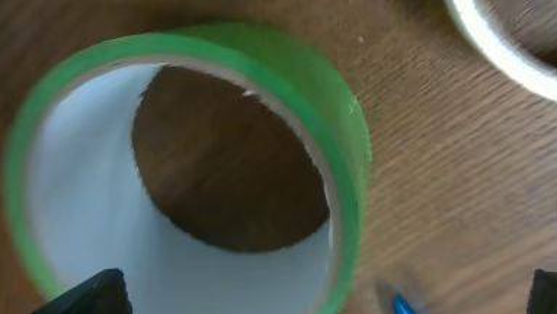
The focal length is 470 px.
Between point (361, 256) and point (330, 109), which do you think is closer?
point (330, 109)

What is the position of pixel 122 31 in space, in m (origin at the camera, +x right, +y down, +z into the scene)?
(-0.051, -0.042, 0.159)

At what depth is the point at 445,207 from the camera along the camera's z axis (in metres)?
0.154

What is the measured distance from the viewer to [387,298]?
0.171 meters

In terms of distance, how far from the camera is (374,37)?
14.1cm

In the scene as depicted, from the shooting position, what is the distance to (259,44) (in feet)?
0.396

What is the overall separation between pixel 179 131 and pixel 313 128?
77mm

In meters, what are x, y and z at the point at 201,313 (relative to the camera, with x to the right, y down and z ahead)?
(-0.022, 0.045, 0.143)

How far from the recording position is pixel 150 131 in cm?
16.9

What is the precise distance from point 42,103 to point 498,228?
13.8 centimetres

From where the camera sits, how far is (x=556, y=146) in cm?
13.9

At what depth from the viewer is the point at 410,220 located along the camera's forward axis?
0.159 m

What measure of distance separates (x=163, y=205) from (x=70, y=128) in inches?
2.21

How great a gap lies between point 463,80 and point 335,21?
0.143 feet

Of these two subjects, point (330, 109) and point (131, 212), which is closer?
point (330, 109)

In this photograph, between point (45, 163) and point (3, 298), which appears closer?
point (45, 163)

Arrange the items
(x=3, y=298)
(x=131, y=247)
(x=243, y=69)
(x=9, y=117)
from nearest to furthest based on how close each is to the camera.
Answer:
(x=243, y=69) < (x=131, y=247) < (x=9, y=117) < (x=3, y=298)

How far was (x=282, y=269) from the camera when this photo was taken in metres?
0.159

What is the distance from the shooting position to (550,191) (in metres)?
0.144

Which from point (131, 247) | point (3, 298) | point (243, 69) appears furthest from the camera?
point (3, 298)

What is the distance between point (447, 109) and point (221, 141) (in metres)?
0.076

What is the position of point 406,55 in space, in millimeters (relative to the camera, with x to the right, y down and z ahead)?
(40, -31, 141)

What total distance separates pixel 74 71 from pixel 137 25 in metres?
0.052
